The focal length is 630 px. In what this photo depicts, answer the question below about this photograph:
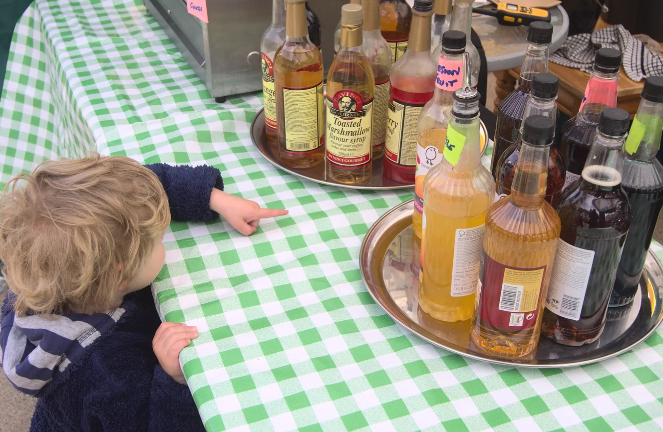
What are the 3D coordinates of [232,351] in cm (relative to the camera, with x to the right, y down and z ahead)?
(-13, 17, 80)

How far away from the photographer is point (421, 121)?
908mm

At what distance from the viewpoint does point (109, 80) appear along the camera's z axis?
1.49m

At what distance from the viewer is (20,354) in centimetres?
88

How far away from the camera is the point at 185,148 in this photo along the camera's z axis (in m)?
1.23

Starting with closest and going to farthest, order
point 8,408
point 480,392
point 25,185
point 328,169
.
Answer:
1. point 480,392
2. point 25,185
3. point 328,169
4. point 8,408

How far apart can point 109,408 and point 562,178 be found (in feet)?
2.18

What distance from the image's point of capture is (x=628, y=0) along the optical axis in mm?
2243

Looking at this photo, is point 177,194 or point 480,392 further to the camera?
point 177,194

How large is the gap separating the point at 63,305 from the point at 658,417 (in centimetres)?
78

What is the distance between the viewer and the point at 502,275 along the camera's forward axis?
2.29ft

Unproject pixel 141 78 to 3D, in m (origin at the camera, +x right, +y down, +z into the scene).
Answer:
(-0.47, -0.34, 1.52)

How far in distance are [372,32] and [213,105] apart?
0.51 meters

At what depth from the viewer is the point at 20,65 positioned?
5.77ft

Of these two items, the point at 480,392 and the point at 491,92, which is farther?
the point at 491,92

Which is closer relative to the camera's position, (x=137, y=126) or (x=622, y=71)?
(x=137, y=126)

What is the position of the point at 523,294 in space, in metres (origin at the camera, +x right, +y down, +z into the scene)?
(0.21, 0.09, 0.70)

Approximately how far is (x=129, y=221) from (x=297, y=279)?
0.25 meters

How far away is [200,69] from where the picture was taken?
1.44 meters

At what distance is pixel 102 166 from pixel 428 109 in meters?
0.47

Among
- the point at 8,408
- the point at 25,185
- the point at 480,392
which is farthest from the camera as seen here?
the point at 8,408

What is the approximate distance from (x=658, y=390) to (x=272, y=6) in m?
0.96

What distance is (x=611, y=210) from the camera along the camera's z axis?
0.68 meters
